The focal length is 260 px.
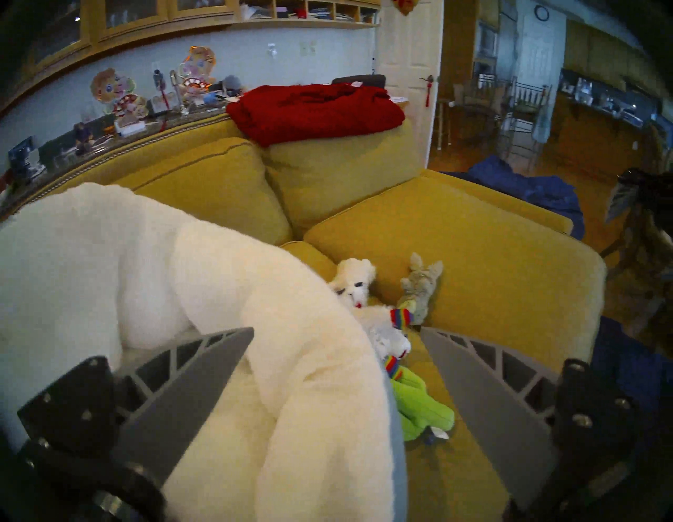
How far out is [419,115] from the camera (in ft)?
7.864

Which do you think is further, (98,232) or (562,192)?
(562,192)

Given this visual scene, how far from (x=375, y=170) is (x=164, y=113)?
60.78 inches

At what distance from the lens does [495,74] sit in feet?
10.276

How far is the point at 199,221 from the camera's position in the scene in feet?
0.975

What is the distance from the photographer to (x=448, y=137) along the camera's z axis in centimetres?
323.9

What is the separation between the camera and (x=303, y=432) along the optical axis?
16.8cm

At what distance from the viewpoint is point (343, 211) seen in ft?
2.410

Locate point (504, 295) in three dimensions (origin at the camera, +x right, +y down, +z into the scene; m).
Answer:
(0.333, 0.066, 0.478)

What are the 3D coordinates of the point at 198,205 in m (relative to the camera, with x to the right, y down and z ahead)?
(-0.300, -0.122, 0.535)

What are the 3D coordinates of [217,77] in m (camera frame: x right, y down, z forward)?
(-0.842, -1.303, 1.603)

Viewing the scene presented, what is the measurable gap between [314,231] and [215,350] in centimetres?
60.2

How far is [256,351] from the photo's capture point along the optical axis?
23.5cm

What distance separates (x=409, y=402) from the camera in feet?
1.011

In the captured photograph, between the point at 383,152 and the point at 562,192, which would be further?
the point at 562,192

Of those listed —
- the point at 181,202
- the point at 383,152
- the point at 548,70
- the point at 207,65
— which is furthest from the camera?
the point at 548,70

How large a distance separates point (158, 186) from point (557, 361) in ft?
2.752

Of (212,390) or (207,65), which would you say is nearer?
(212,390)

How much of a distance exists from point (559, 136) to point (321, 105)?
4.109m

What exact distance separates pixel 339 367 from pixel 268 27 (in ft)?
7.696

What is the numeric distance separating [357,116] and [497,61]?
13.268 ft

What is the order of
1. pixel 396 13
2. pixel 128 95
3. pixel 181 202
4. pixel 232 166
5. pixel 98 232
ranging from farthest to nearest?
pixel 396 13 → pixel 128 95 → pixel 232 166 → pixel 181 202 → pixel 98 232

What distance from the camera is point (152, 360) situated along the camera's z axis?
0.226 feet
